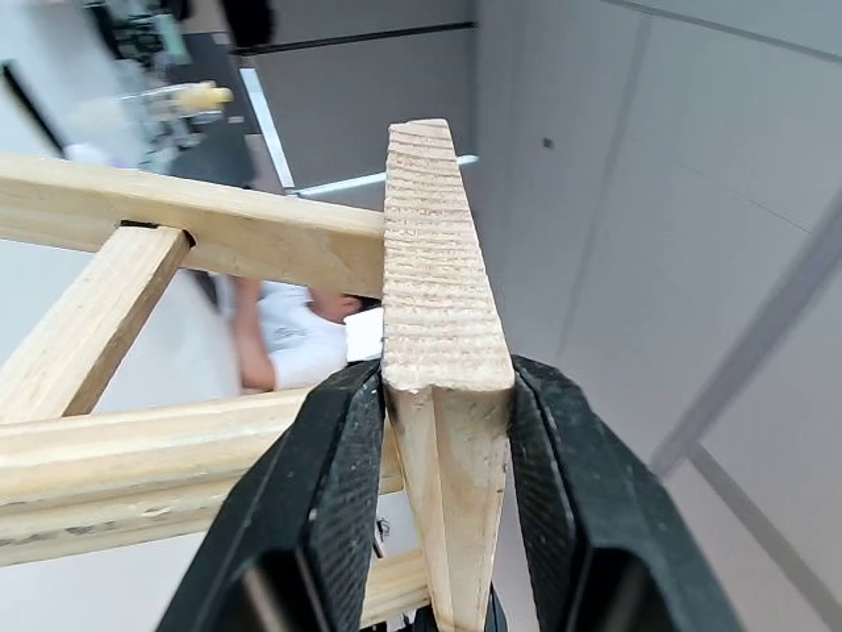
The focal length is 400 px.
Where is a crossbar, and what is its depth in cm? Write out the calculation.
Location: (92, 329)
Edges: (17, 422), (178, 230)
Span in the image = sqrt((178 - 17)**2 + (422 - 230)**2) = 251 px
Real span ~ 7.5 cm
Depth = focal length * real span / span in the image = 400 * 7.5 / 251 = 12.0 cm
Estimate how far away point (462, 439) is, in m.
0.092
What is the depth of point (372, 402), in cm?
8.1
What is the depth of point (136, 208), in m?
0.139
